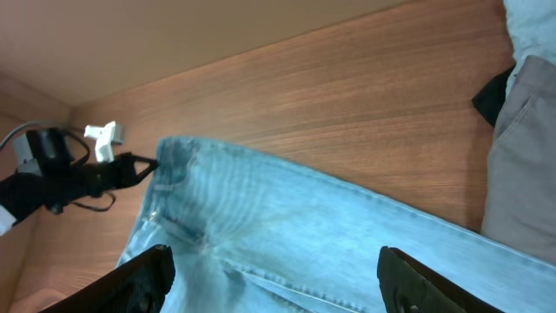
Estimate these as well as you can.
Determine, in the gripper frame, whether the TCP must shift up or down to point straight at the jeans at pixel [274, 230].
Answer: down
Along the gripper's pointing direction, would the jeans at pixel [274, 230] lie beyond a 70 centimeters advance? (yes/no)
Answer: no
